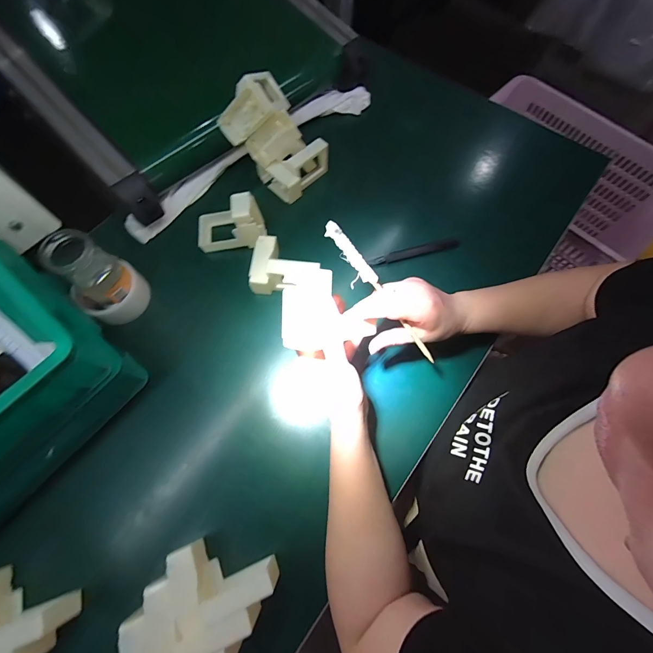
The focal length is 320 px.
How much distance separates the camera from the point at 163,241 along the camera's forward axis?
0.534 metres

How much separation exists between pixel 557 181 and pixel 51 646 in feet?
3.407

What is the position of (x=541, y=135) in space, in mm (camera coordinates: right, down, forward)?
(409, -363, 605)

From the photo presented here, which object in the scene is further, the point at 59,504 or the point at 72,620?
the point at 59,504

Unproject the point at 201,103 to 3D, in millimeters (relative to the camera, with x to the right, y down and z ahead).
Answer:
(-361, -644, 920)

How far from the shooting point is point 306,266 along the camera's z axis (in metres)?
0.432

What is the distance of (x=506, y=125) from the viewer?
2.040 ft

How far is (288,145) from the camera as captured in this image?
1.632ft

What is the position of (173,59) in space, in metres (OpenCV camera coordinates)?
(-0.400, -0.697, 0.832)

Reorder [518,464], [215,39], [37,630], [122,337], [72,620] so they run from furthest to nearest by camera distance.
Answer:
[215,39]
[122,337]
[72,620]
[37,630]
[518,464]

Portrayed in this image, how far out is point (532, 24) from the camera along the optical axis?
1.098 m

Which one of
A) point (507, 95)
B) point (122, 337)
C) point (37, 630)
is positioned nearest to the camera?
point (37, 630)

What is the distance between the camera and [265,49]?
2.367 feet

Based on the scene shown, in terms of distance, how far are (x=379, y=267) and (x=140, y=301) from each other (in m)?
0.357

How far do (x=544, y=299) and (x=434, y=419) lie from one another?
198mm

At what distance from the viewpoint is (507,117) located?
61.2cm

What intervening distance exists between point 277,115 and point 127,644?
0.651 metres

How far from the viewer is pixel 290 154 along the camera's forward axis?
0.505 m

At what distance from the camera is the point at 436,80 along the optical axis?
0.641 meters

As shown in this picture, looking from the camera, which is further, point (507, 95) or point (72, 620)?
point (507, 95)

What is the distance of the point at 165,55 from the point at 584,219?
126.4 centimetres

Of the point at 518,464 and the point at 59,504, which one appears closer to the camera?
the point at 518,464

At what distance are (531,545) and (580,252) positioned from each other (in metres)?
0.753
